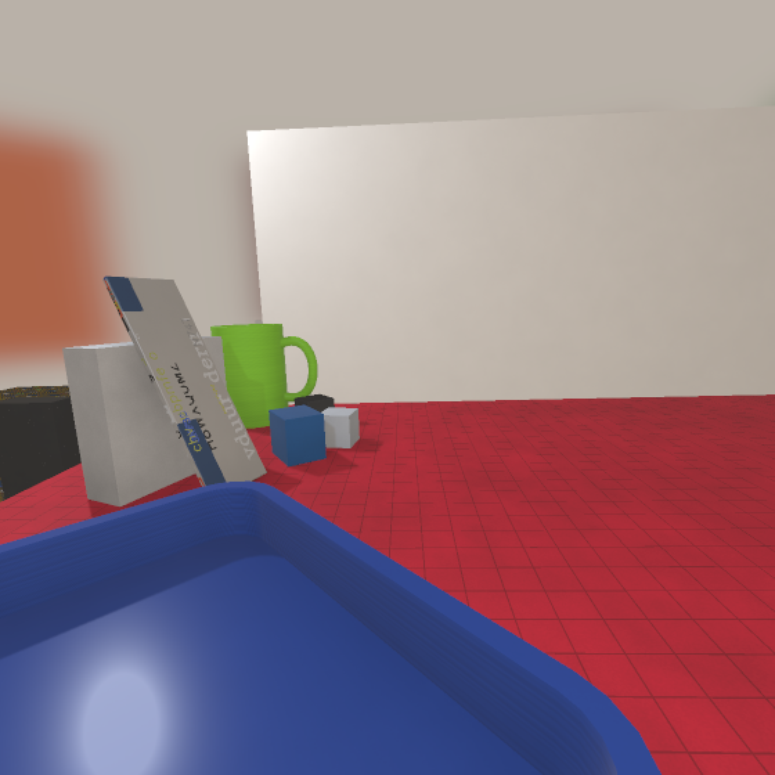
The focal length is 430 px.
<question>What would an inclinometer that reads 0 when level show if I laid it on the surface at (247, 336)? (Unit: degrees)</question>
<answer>90</answer>
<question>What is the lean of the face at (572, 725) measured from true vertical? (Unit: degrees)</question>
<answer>0</answer>
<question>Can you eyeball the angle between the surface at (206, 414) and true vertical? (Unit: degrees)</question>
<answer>27</answer>
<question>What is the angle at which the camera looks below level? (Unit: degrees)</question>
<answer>11</answer>
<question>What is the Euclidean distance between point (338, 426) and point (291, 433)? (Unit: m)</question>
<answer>0.05</answer>
